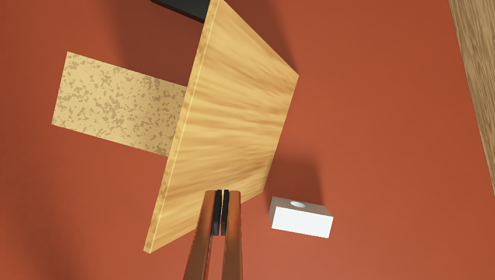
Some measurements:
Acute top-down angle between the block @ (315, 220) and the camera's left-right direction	11°
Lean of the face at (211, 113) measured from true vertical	24°
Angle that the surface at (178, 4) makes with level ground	1°
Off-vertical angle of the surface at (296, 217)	90°
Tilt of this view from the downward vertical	8°
